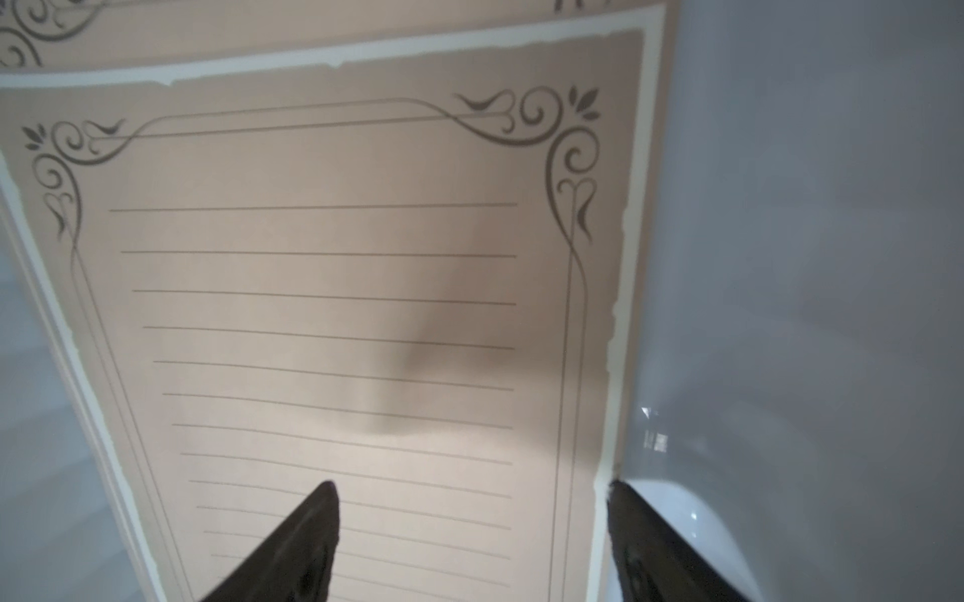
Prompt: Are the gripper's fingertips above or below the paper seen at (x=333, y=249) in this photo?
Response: Below.

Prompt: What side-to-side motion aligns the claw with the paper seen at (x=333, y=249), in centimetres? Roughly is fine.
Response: 4 centimeters to the left.

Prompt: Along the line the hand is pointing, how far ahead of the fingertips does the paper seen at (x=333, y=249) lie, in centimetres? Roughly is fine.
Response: ~3 centimeters.

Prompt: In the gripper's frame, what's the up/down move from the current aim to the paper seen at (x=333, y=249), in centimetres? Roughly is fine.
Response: 6 centimeters up.

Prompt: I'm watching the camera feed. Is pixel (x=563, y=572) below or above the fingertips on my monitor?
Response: Below.

